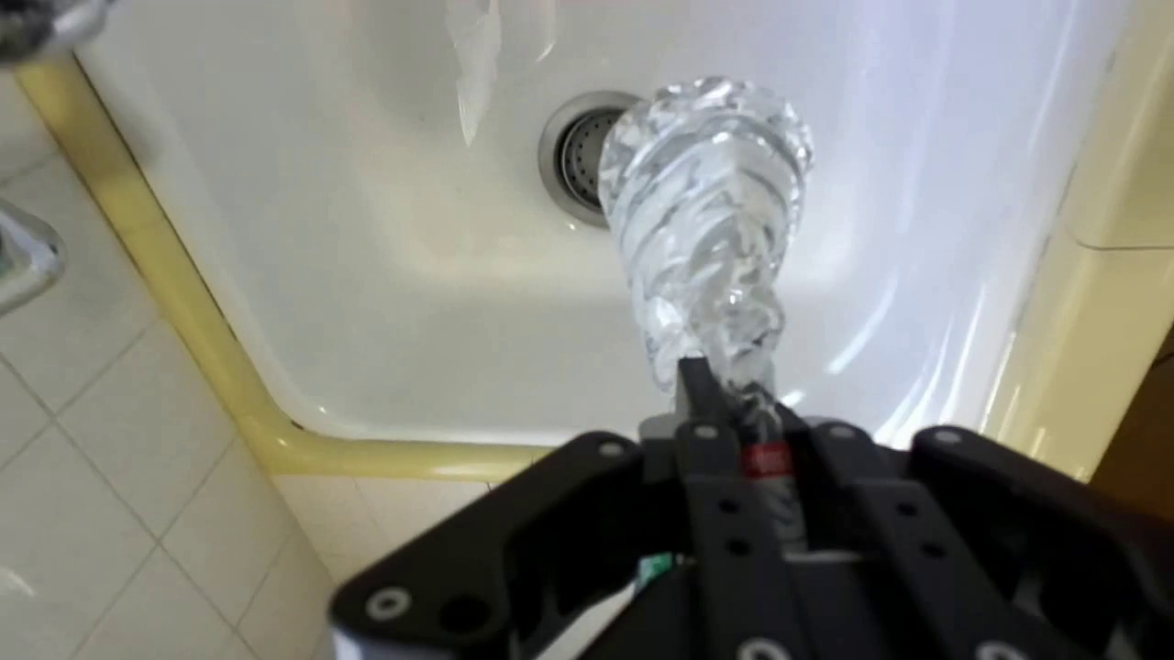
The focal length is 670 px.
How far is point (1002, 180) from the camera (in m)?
0.335
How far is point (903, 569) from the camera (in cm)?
8.4
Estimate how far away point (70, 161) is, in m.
0.364
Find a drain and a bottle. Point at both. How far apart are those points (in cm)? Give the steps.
Drain: at (581, 122), depth ~ 50.0 cm
Bottle: at (707, 148), depth ~ 16.9 cm
Gap across the image ~ 11.6 cm
Depth gap = 50.0 - 16.9 = 33.1 cm
Distance = sqrt(gap across the image**2 + depth gap**2) = sqrt(11.6**2 + 33.1**2) = 35.1 cm
